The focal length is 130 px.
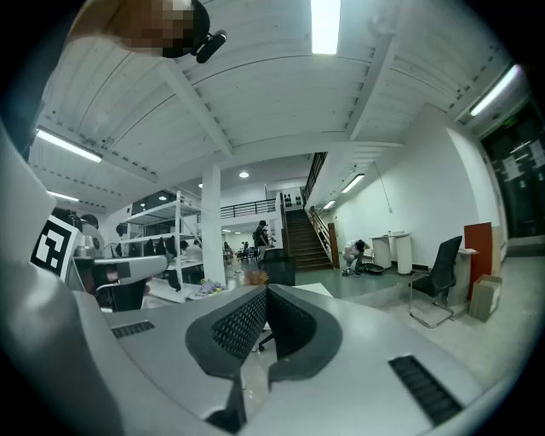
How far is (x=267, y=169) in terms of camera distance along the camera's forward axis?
7.29 m

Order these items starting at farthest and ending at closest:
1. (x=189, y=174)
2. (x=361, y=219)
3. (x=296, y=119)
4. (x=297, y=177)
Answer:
(x=297, y=177), (x=361, y=219), (x=189, y=174), (x=296, y=119)

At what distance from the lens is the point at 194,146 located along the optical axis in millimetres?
1775

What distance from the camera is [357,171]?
9.964 ft

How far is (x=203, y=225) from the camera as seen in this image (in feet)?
5.98

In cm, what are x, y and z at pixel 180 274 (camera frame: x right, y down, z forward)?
(-107.3, 64.2, 130.6)

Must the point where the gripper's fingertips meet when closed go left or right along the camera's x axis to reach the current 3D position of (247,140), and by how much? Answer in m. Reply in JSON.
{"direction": "left", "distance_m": 0.360}

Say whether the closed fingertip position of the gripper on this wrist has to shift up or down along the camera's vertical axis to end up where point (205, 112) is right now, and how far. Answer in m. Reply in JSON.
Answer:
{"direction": "up", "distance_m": 1.356}

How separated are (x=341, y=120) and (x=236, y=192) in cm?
728.7

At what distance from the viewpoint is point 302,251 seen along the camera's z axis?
13.445 ft

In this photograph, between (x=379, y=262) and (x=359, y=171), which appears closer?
(x=379, y=262)

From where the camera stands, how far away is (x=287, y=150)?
1.87 m

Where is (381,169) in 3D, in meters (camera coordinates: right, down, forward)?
(2.665, -1.259, 2.412)

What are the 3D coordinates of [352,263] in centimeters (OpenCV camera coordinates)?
(203.2, 105.0, 280.6)

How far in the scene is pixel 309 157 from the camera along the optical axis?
6706 mm

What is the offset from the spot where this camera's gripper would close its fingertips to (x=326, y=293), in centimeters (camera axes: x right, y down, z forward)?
(47.3, 54.3, 83.0)

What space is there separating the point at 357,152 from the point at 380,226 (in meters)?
2.00

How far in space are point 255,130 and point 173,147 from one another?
137.2 cm

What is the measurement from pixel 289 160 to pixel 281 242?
5.20 m

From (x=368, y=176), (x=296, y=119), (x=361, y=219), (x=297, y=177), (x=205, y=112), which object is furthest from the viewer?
(x=297, y=177)

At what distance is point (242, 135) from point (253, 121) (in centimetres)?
31.9

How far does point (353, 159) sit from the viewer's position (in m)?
2.52

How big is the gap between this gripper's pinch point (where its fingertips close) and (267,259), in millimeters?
1635

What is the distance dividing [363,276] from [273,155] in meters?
2.89

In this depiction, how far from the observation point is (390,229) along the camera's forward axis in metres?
2.41

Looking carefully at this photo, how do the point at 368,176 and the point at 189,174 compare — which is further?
the point at 368,176
